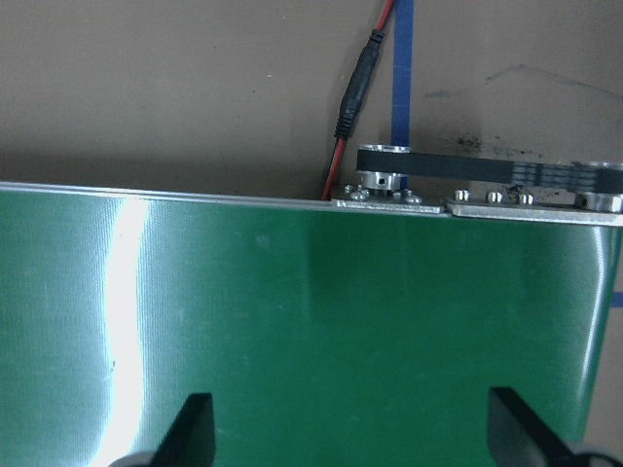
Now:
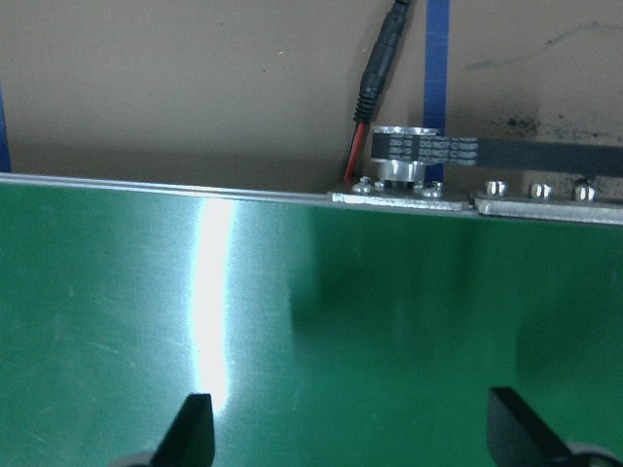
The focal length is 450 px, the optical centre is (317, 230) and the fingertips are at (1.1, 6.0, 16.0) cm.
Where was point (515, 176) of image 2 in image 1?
[463, 185]
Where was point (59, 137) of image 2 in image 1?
[46, 146]
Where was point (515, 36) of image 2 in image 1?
[463, 73]
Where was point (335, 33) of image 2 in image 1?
[318, 62]
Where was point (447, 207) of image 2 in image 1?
[428, 211]
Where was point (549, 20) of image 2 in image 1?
[488, 62]
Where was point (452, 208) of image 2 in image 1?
[432, 211]
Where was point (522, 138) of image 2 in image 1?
[469, 154]
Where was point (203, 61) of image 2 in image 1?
[197, 80]
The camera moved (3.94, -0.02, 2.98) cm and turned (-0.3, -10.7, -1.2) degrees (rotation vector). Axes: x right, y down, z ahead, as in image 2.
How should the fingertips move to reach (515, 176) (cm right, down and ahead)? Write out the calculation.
Match in image 1: (463, 185)
Lens distortion: small
Without the rotation = (463, 185) rotated by (0.3, 10.7, 1.2) degrees = (564, 183)
Shift in x = 564 − 515 = 49 px
Pixels from centre = 564 − 317 = 247 px
Depth = (focal length × move right − pixels from centre × move ahead) ÷ shift = (450 × 3.94 − 247 × 2.98) ÷ 49 = (1773 − 736.06) ÷ 49 = 1036.94 ÷ 49 = 21.2 cm
Right of the camera = (x − centre x) × depth ÷ focal length = (515 − 317) × 21.2 ÷ 450 = 9.3 cm
Down from the camera = (y − centre y) × depth ÷ focal length = (176 − 230) × 21.2 ÷ 450 = -2.5 cm
From the fingertips = (right, down, depth) − fingertips = (9.3, -2.5, 21.2) − (1.1, 6.0, 16.0) = (8.2, -8.5, 5.2) cm
Between the fingers? no
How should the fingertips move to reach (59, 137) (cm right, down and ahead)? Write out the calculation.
Match in image 1: (46, 146)
Lens distortion: small
Without the rotation = (46, 146) rotated by (0.3, 10.7, 1.2) degrees = (151, 147)
Shift in x = 151 − 59 = 92 px
Pixels from centre = 151 − 317 = -166 px
Depth = (focal length × move right − pixels from centre × move ahead) ÷ shift = (450 × 3.94 − (-166) × 2.98) ÷ 92 = (1773 − (-494.68)) ÷ 92 = 2267.68 ÷ 92 = 24.6 cm
Right of the camera = (x − centre x) × depth ÷ focal length = (59 − 317) × 24.6 ÷ 450 = -14.1 cm
Down from the camera = (y − centre y) × depth ÷ focal length = (137 − 230) × 24.6 ÷ 450 = -5.1 cm
From the fingertips = (right, down, depth) − fingertips = (-14.1, -5.1, 24.6) − (1.1, 6.0, 16.0) = (-15.2, -11.1, 8.6) cm
Between the fingers? no
